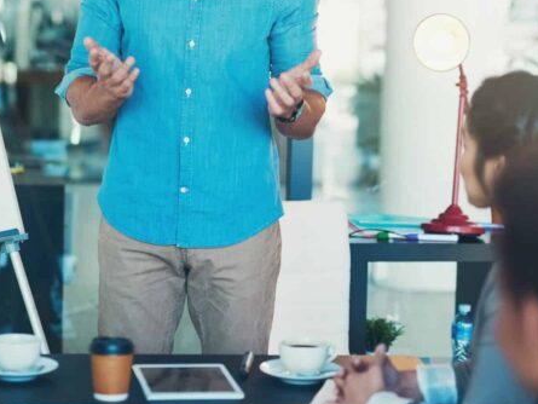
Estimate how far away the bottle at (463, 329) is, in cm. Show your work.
Opposite edges: (465, 303), (459, 362)
True span ≈ 15.5 cm
Span in pixels = sqrt((465 - 459)^2 + (362 - 303)^2) = 59 px
Focal length ≈ 1720 px
Distance from the camera = focal length * true span / span in pixels = 1720 * 15.5 / 59 = 451.9 cm
